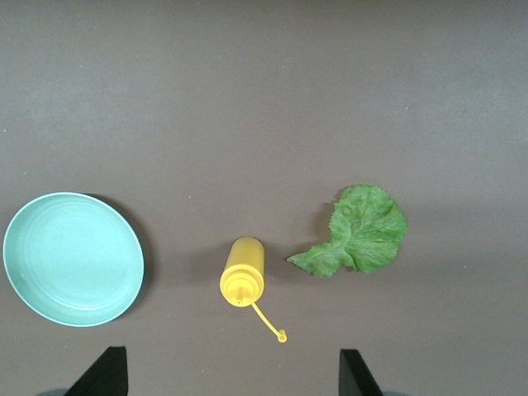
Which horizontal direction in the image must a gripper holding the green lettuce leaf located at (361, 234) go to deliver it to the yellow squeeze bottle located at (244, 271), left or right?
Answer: Left.
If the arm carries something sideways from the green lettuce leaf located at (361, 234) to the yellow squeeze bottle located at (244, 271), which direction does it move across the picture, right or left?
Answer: Left.
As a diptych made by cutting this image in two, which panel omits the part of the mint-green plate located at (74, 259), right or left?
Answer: Right.
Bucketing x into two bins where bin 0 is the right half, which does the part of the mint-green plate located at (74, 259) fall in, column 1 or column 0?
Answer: Column 1.
